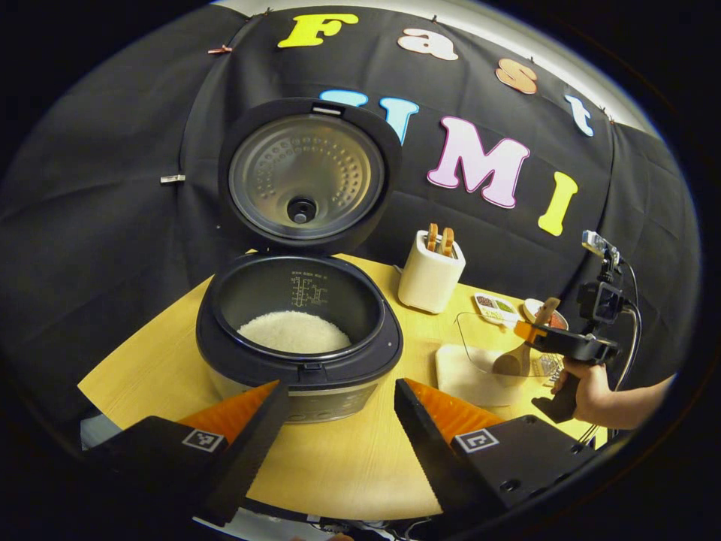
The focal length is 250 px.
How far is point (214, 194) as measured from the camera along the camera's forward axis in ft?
2.405

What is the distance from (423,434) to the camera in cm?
8.1

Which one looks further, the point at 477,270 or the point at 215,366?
the point at 477,270

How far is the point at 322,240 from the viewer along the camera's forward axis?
0.354 m

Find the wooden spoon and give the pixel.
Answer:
[514,362]

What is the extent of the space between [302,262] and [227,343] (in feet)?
0.636

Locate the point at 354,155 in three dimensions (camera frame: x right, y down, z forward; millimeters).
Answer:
(-6, -166, 272)

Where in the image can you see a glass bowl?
[481,342]

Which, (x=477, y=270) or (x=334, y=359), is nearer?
(x=334, y=359)

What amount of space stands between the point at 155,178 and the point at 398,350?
3.052ft

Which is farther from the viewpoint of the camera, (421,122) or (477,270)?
(477,270)

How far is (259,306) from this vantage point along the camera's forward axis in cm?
34.2

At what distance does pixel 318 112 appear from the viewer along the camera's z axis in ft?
0.679

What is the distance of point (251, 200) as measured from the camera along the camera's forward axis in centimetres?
29.0

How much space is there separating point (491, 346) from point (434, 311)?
0.178 m

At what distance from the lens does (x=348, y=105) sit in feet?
0.671

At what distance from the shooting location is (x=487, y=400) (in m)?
0.309

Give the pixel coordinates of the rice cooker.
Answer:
[297, 352]

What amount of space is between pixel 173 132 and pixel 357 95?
2.211 ft

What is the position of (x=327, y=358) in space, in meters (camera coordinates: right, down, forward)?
(-0.029, 0.088, 0.198)
